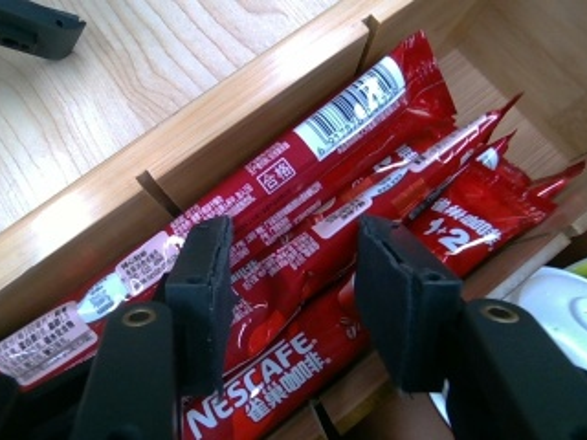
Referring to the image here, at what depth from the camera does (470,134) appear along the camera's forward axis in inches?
4.73

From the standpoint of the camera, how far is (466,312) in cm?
6.7

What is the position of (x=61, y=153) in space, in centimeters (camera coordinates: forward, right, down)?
(16.8, -10.3, -3.0)

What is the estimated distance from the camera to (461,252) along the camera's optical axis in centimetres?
10.5

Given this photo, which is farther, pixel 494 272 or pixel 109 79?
pixel 109 79

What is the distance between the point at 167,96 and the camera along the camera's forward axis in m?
0.176

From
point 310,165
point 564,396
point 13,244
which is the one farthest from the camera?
point 310,165

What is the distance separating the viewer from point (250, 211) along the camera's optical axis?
10.4 cm

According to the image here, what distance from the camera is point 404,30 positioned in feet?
0.389

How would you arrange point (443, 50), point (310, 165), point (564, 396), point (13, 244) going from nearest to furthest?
1. point (564, 396)
2. point (13, 244)
3. point (310, 165)
4. point (443, 50)

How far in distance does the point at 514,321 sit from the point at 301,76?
0.070 meters

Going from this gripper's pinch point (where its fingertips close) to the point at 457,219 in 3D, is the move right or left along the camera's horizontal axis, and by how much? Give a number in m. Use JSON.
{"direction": "right", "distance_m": 0.044}

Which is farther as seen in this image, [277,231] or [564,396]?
[277,231]

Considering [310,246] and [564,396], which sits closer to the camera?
[564,396]

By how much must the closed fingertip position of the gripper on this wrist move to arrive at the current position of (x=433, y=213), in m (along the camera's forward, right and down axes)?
(0.001, 0.039, -0.008)

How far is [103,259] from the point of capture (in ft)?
0.337

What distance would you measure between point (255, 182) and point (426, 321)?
0.180 ft

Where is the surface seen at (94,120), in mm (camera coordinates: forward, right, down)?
(172, -90, -45)

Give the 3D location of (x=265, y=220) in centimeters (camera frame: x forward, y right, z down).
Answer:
(10.6, -0.8, 0.0)

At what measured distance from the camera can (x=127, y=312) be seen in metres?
0.064

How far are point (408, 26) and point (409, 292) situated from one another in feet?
0.278

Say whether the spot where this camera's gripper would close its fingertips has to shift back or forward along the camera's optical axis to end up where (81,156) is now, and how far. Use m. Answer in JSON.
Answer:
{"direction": "forward", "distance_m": 0.055}

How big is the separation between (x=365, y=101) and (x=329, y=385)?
7.5cm

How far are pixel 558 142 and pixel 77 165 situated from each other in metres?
0.201

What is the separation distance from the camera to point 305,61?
0.100 meters

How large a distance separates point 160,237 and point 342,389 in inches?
2.32

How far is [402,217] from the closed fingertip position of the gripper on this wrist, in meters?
0.032
